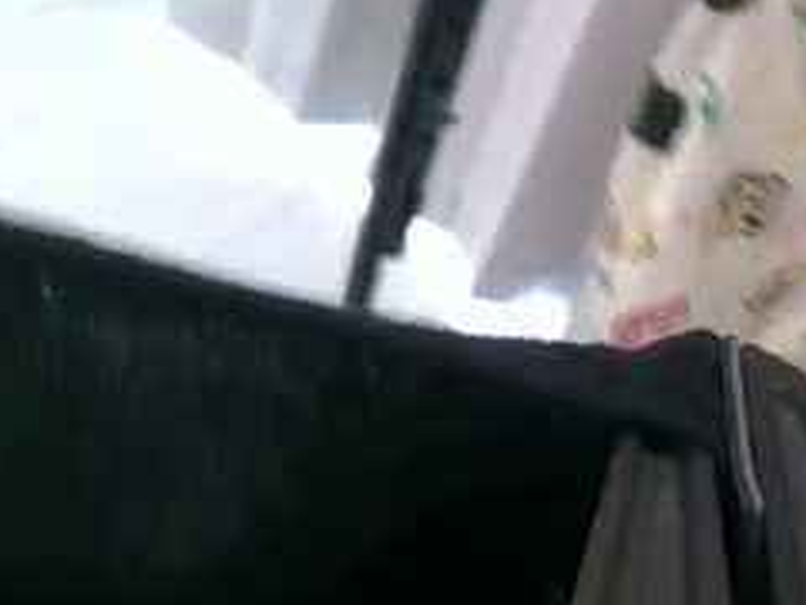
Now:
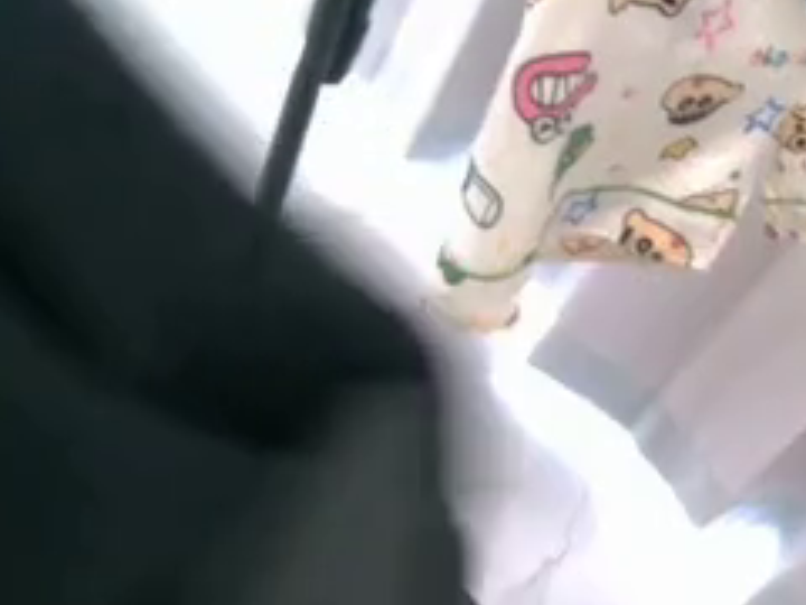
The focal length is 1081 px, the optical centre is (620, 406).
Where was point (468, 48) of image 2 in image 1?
[526, 189]
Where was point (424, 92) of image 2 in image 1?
[486, 234]
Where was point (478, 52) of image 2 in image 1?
[536, 192]
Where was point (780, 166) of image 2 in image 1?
out of view
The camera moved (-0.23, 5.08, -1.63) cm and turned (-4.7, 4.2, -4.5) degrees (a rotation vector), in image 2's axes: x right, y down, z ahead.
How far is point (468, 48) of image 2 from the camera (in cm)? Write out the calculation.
In image 1: (526, 189)
Lens distortion: small
Without the rotation = (526, 189) rotated by (4.7, -4.2, 4.5) degrees = (464, 83)
Disparity in y = 83 - 48 = 35 px
Pixels from centre = 83 - 406 = -323 px
Depth = (focal length * move down - pixels from centre * move ahead) / disparity = (1081 * 5.08 - (-323) * (-1.63)) / 35 = (5491.48 - 526.49) / 35 = 4964.99 / 35 = 141.9 cm
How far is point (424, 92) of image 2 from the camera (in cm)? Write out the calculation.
In image 1: (486, 234)
Lens distortion: small
Without the rotation = (486, 234) rotated by (4.7, -4.2, 4.5) degrees = (420, 126)
Disparity in y = 126 - 92 = 34 px
Pixels from centre = 126 - 406 = -280 px
Depth = (focal length * move down - pixels from centre * move ahead) / disparity = (1081 * 5.08 - (-280) * (-1.63)) / 34 = (5491.48 - 456.4) / 34 = 5035.08 / 34 = 148.1 cm
